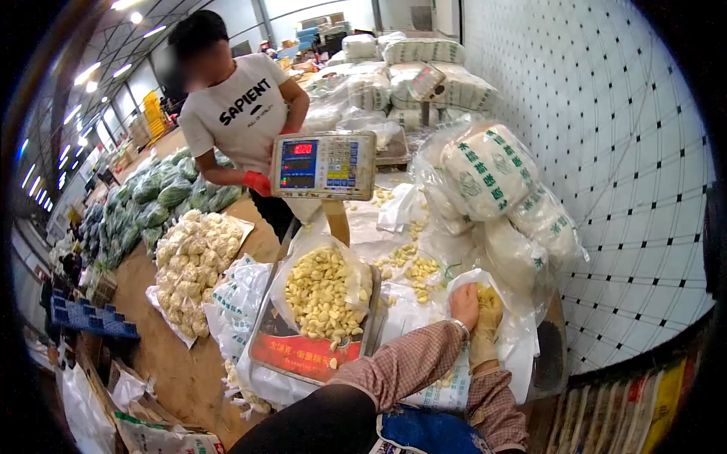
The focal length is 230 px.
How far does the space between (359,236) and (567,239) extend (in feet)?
2.137

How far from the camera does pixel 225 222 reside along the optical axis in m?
1.834

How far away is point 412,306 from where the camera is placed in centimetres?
63.2

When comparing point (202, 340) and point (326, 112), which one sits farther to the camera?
point (202, 340)

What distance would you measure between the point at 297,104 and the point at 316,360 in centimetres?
84.1

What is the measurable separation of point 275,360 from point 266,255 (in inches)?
57.08

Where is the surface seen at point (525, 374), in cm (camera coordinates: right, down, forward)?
(43.1, 36.5, 44.7)

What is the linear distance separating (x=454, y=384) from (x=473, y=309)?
256 millimetres

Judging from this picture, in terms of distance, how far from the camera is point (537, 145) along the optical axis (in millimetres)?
930

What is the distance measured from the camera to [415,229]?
79.4cm

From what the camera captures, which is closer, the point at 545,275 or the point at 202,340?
the point at 545,275

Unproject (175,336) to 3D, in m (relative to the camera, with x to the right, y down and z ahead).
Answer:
(-1.559, 0.782, 1.291)

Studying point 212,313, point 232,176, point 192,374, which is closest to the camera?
point 232,176

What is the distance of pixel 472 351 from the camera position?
37.3 cm

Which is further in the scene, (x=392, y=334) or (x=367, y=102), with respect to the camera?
(x=367, y=102)

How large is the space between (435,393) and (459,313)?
25.2cm

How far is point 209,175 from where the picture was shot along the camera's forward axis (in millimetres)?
692

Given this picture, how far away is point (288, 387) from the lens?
52.0 cm

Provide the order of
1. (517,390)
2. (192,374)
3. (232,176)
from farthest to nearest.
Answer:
(192,374) → (232,176) → (517,390)

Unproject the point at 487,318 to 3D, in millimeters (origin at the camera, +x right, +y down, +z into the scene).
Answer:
(234, 152, 392)

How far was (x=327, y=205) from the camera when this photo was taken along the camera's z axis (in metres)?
0.600

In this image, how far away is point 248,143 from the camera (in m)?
0.675

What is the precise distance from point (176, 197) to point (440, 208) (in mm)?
2510
